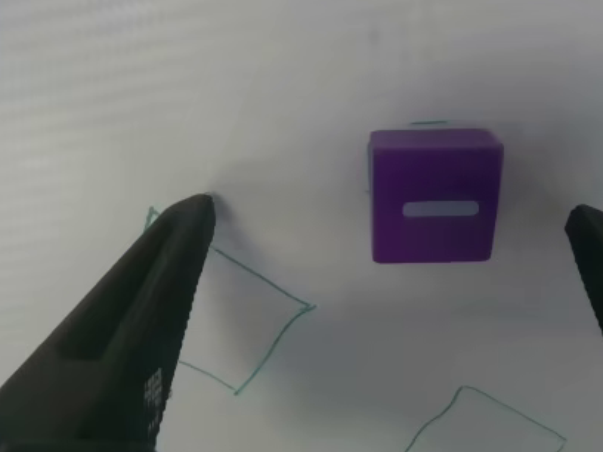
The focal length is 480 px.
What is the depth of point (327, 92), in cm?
11.5
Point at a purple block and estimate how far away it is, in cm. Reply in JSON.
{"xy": [433, 166], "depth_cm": 10.7}
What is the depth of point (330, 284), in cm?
14.0
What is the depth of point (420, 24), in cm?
10.8
